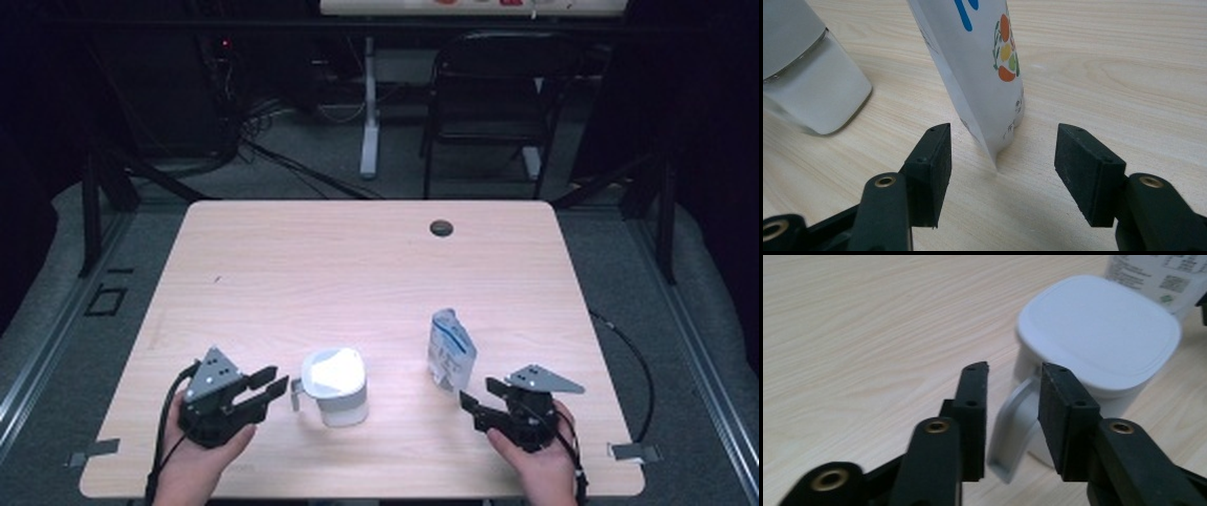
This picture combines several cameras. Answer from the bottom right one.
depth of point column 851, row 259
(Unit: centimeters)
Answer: It's 38.0 cm away.
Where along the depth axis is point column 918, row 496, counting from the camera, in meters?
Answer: About 0.054 m from the camera.
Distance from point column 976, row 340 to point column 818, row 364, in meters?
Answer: Around 0.153 m, point to point.
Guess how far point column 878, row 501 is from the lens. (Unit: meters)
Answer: Point column 878, row 501 sits about 0.066 m away.
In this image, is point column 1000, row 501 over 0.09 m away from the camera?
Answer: yes
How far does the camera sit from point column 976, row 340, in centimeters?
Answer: The depth is 29.6 cm.
